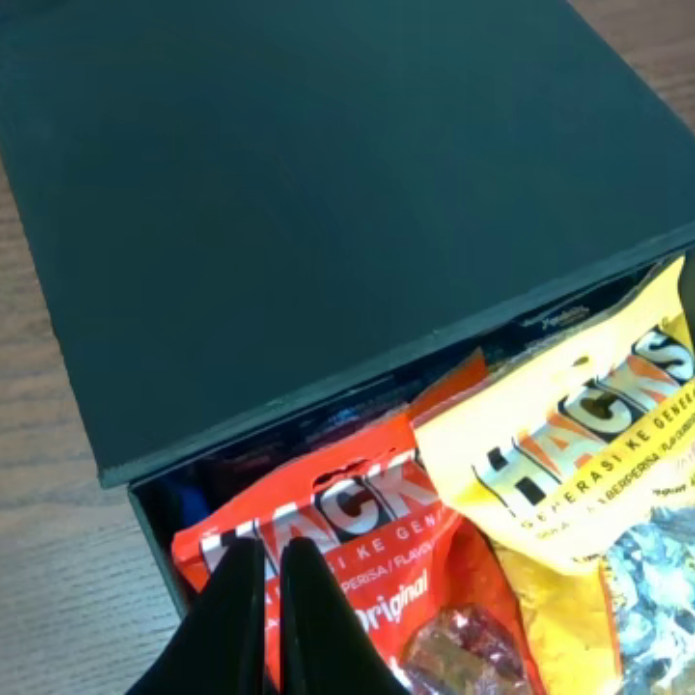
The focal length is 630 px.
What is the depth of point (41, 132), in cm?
20.5
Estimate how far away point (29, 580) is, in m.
0.234
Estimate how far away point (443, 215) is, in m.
0.182
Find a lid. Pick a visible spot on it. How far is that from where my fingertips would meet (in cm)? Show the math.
Where the fingertips would meet: pixel (262, 570), depth ≈ 9.5 cm
Lid: pixel (327, 176), depth ≈ 19.1 cm
Forward = object depth - fingertip depth = 19.1 - 9.5 = 9.6 cm
Right of the fingertips ≈ 1.9 cm
Down from the fingertips ≈ -8.6 cm
Straight-line distance = √(forward² + right² + down²) = √(9.6² + 1.9² + (-8.6)²) = 13.0 cm
